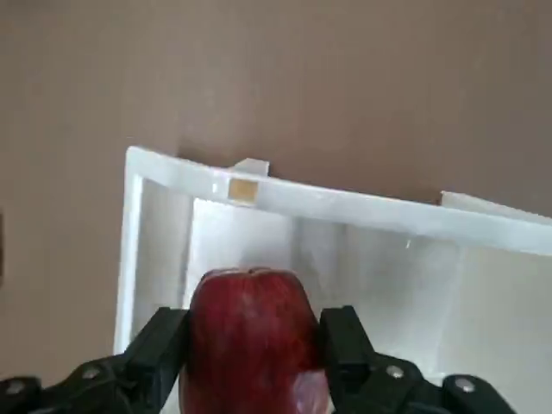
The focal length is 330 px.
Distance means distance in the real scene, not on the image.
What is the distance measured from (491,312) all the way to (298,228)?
0.139 meters

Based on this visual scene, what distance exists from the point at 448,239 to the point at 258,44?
0.539 ft

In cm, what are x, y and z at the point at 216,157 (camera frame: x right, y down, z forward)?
(-4.2, -3.6, 22.3)

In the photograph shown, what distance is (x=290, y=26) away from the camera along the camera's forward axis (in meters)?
0.209

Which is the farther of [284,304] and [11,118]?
[11,118]

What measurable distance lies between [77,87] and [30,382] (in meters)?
0.190

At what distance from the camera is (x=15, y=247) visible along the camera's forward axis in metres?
0.233

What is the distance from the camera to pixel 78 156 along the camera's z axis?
0.728ft

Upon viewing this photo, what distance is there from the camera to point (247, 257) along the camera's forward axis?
23.8 cm

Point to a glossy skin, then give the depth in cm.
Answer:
(251, 346), 11.9 cm

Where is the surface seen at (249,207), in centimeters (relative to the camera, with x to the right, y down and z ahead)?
(-1.0, -0.1, 12.0)

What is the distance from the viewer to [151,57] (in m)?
0.211

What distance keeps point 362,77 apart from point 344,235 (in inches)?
4.19

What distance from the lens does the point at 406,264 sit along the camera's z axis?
0.240 m

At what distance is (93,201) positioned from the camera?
22.8cm

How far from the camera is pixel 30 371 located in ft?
0.823

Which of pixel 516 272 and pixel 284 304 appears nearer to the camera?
pixel 284 304

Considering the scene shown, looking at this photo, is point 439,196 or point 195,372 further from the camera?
point 439,196
